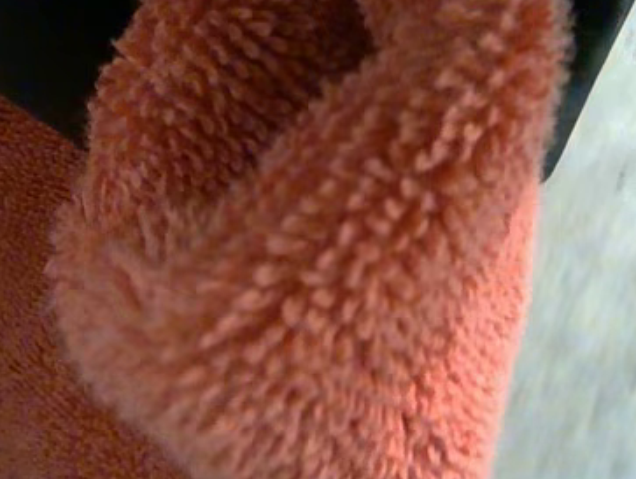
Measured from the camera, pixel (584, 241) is 21.7in away.
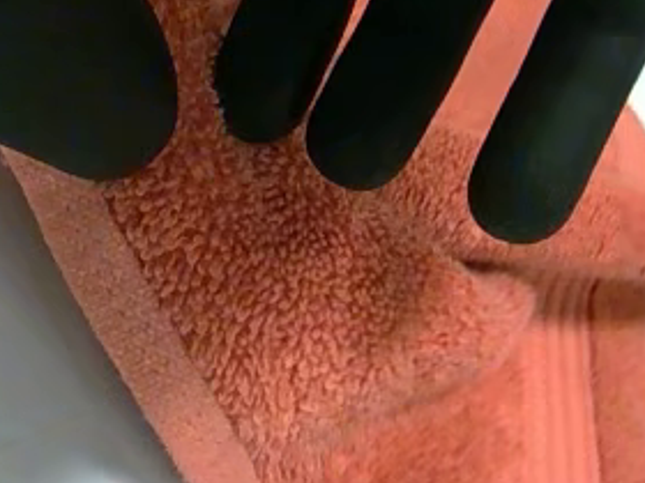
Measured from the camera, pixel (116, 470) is 5.4in away.
